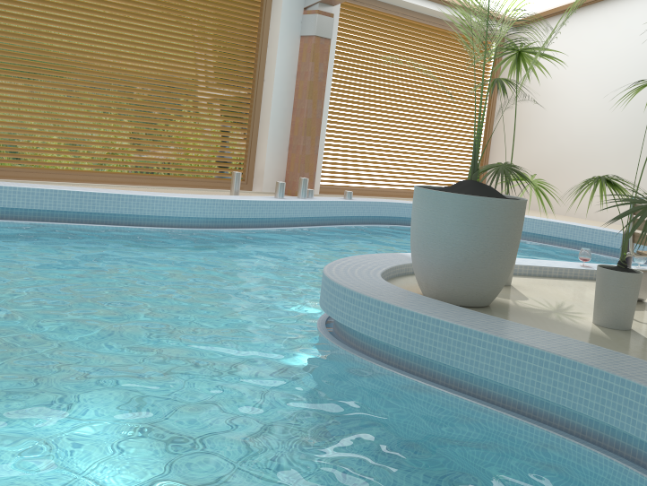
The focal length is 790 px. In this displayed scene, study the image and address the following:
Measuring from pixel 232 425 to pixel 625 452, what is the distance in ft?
5.16

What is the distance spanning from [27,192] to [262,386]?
4798 millimetres

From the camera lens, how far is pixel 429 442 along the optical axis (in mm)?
3125

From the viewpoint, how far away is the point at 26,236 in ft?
22.2

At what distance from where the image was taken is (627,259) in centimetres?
639

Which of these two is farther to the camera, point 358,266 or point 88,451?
point 358,266

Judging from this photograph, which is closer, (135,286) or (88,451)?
(88,451)

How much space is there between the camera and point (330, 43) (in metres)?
10.8

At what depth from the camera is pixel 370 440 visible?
3076mm

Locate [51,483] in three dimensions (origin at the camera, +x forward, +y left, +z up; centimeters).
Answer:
(245, 82, -73)

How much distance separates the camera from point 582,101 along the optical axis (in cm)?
1310

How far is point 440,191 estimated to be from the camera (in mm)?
4392

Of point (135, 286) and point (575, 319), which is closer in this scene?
point (575, 319)

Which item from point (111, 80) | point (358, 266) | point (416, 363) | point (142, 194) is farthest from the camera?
point (111, 80)

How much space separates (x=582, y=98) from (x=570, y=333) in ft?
32.3

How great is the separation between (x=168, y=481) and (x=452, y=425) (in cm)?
130

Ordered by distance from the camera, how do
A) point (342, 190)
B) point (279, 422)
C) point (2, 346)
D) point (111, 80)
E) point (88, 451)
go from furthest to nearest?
1. point (342, 190)
2. point (111, 80)
3. point (2, 346)
4. point (279, 422)
5. point (88, 451)

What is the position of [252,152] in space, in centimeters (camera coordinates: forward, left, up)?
(1087, 98, 124)

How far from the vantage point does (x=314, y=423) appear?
3.19 meters

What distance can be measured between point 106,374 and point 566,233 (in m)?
8.37

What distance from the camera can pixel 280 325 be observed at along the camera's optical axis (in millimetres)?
4715

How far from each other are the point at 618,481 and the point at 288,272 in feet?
12.6

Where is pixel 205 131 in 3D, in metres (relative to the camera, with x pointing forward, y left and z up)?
(10.58, 1.58, 1.49)
